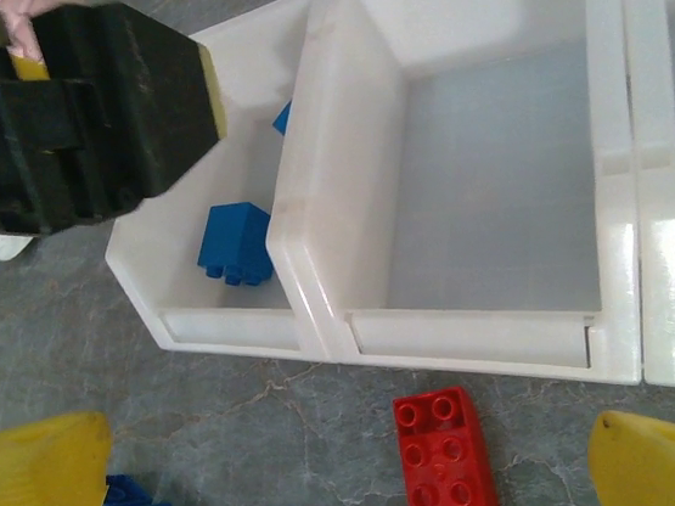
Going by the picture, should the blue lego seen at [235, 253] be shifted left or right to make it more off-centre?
Left.
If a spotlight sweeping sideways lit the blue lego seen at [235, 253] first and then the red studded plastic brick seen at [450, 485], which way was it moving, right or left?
Right.
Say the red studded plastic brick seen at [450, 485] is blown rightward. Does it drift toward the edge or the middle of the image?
The edge.
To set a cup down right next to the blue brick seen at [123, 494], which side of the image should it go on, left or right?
Left.
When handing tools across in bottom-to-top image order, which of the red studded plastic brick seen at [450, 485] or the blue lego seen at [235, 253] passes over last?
The blue lego.
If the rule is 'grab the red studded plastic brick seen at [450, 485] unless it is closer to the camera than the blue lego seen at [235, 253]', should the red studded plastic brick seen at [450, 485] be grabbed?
No.
